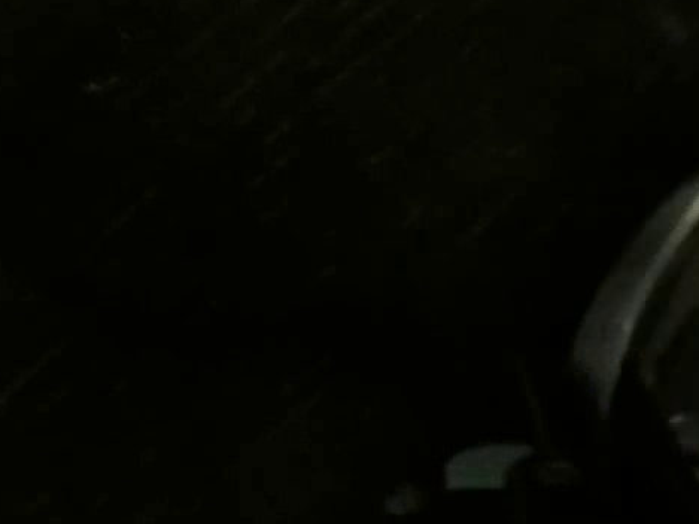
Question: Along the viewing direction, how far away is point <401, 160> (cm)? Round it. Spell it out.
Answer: nineteen centimetres

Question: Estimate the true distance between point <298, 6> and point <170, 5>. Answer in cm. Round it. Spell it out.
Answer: two centimetres

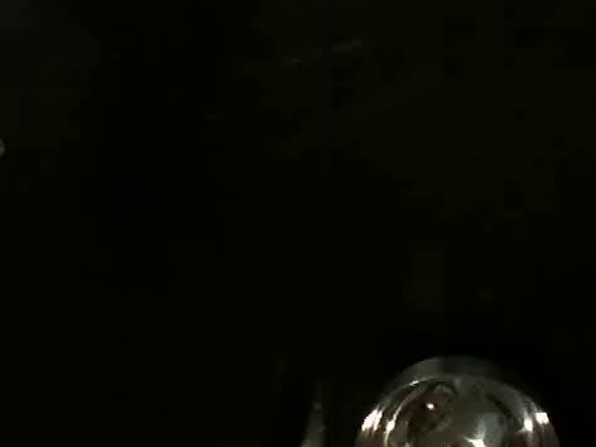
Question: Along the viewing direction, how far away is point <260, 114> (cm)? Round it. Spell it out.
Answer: fifty-two centimetres

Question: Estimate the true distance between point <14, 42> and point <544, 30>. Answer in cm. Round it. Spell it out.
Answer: twenty-eight centimetres

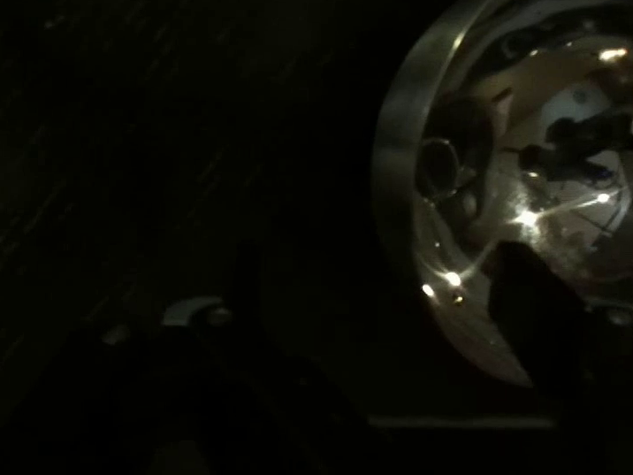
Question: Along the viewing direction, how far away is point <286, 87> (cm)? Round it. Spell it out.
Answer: twenty centimetres

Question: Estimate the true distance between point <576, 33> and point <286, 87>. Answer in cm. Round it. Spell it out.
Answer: nine centimetres

